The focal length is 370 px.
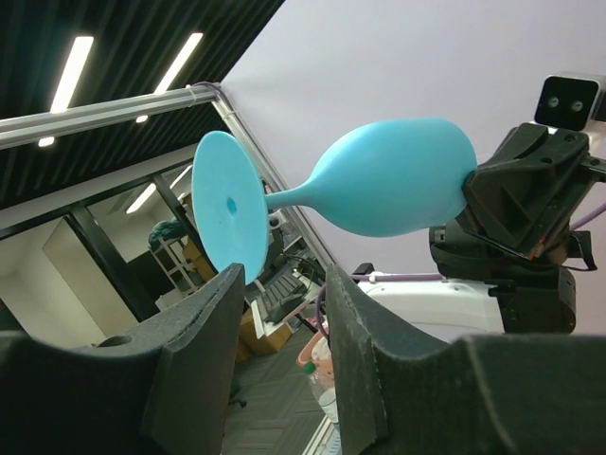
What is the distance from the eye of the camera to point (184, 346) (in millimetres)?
71

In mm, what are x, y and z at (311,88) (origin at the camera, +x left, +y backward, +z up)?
(-25, -772, 286)

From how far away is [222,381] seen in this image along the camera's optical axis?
0.348 feet

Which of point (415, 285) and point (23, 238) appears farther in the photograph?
point (23, 238)

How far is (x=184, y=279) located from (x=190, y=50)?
2.607 m

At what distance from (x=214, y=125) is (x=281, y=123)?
14.170ft

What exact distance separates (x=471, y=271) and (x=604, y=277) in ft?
1.383

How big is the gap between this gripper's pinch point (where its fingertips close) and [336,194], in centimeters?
8.1

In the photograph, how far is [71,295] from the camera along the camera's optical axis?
3.981 metres

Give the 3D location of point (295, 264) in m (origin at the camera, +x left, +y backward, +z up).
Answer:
(0.012, -1.041, -0.112)

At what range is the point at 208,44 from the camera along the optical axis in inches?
123.52

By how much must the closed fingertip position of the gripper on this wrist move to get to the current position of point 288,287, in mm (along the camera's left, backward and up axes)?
(26, -847, -149)

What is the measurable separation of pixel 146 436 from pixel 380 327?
51 mm

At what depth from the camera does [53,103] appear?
96.06 inches

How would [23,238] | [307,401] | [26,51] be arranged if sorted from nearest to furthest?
[26,51]
[307,401]
[23,238]

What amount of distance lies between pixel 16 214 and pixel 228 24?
265.6 cm

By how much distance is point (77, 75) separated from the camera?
2.352 m

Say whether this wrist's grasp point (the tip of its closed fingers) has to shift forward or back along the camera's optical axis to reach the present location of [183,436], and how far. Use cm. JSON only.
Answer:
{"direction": "back", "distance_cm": 7.4}

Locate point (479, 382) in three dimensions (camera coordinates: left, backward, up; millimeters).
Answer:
(-16, -32, -14)

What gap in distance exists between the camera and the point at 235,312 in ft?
0.413

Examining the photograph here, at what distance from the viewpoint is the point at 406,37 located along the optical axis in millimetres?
633

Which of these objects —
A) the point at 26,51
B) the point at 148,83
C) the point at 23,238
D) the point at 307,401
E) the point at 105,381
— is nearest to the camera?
the point at 105,381

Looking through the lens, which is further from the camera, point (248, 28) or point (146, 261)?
point (146, 261)

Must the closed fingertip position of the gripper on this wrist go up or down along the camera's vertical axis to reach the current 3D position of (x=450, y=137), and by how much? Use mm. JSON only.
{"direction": "up", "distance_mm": 74}

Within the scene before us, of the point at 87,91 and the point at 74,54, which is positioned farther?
the point at 87,91

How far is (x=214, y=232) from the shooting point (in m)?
0.200

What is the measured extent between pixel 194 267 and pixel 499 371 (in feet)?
15.405
